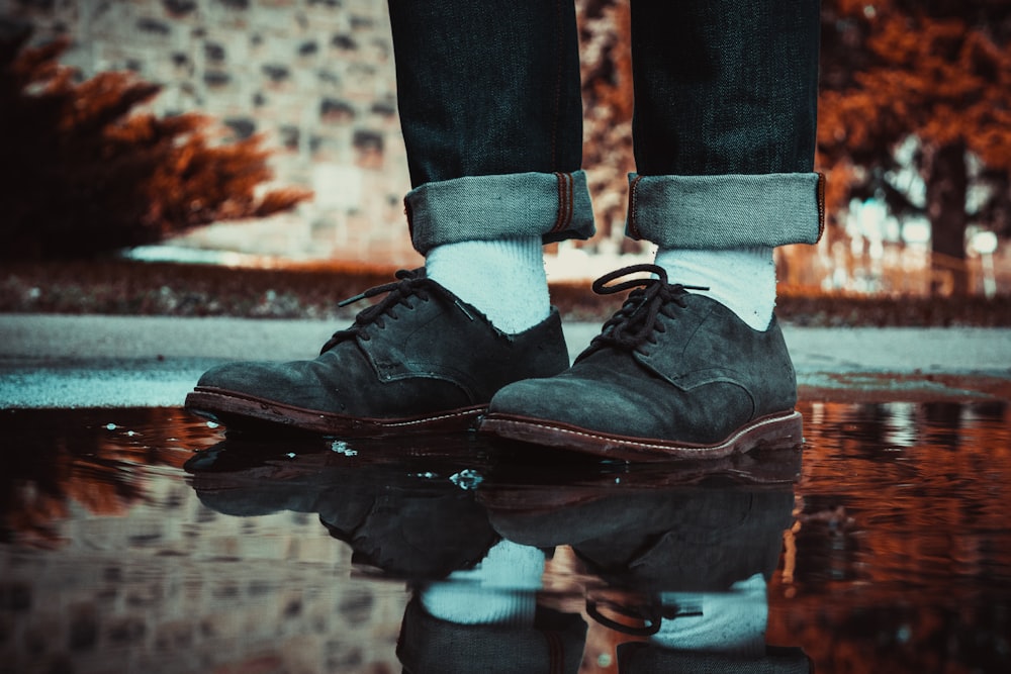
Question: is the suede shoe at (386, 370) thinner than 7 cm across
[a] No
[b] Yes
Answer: [a]

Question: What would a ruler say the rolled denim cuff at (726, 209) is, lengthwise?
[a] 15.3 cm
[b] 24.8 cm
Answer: [a]

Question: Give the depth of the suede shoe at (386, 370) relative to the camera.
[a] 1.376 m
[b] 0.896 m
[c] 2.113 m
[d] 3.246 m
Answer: [a]

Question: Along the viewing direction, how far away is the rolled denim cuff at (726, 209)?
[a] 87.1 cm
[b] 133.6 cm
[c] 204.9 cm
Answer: [b]

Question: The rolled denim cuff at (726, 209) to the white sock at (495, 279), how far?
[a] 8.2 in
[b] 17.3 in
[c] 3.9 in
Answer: [a]

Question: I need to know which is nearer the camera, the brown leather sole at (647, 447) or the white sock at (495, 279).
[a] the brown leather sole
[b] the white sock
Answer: [a]

